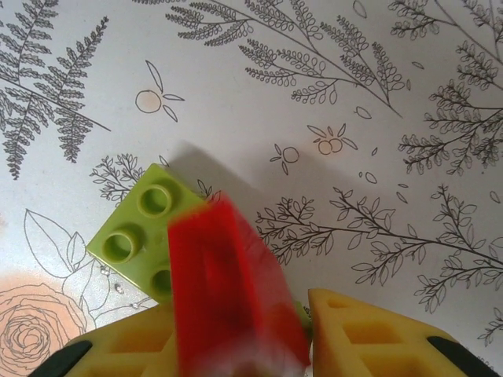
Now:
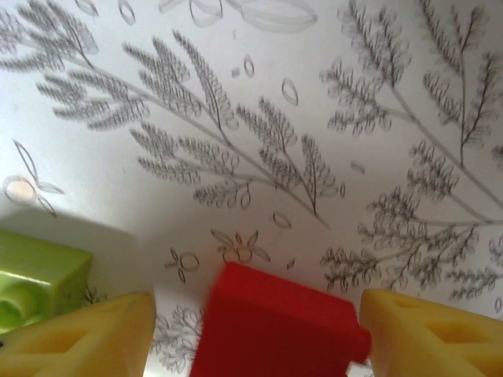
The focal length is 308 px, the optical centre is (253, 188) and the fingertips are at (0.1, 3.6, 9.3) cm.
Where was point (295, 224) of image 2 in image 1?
[374, 115]
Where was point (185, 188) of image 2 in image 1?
[284, 89]
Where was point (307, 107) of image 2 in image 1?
[373, 18]
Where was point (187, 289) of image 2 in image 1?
[290, 180]
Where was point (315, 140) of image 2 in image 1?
[383, 46]
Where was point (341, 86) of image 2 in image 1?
[397, 1]
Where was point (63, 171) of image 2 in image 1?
[184, 82]
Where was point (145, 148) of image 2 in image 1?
[250, 58]
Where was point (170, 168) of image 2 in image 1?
[271, 73]
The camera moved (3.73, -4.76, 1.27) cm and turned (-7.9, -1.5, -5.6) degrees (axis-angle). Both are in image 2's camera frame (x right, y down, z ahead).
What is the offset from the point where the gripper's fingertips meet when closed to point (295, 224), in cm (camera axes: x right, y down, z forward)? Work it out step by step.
In image 1: (374, 115)
Lens distortion: small
With the camera's turn undone = (374, 115) rotated by (7.9, 1.5, 5.6) degrees = (398, 81)
Shift in y = 81 − 224 = -143 px
Pixels from centre = 81 − 188 = -107 px
Depth = (focal length × move down − pixels from centre × move ahead) / shift = (308 × (-4.76) − (-107) × 1.27) / (-143) = (-1466.08 − (-135.89)) / (-143) = -1330.19 / (-143) = 9.3 cm
Right of the camera = (x − centre x) × depth / focal length = (295 − 253) × 9.3 / 308 = 1.3 cm
Down from the camera = (y − centre y) × depth / focal length = (224 − 188) × 9.3 / 308 = 1.1 cm
Offset = (right, down, depth) − fingertips = (1.3, 1.1, 9.3) − (0.1, 3.6, 9.3) = (1.2, -2.5, 0.0) cm
Between the fingers? no
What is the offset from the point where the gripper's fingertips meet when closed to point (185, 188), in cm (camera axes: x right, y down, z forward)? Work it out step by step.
In image 1: (284, 89)
Lens distortion: small
With the camera's turn undone = (284, 89) rotated by (7.9, 1.5, 5.6) degrees = (306, 43)
Shift in y = 43 − 188 = -145 px
Pixels from centre = 43 − 188 = -145 px
Depth = (focal length × move down − pixels from centre × move ahead) / shift = (308 × (-4.76) − (-145) × 1.27) / (-145) = (-1466.08 − (-184.15)) / (-145) = -1281.93 / (-145) = 8.8 cm
Right of the camera = (x − centre x) × depth / focal length = (185 − 253) × 8.8 / 308 = -1.9 cm
Down from the camera = (y − centre y) × depth / focal length = (188 − 188) × 8.8 / 308 = 0.0 cm
Offset = (right, down, depth) − fingertips = (-1.9, 0.0, 8.8) − (0.1, 3.6, 9.3) = (-2.0, -3.6, -0.5) cm
Between the fingers? no
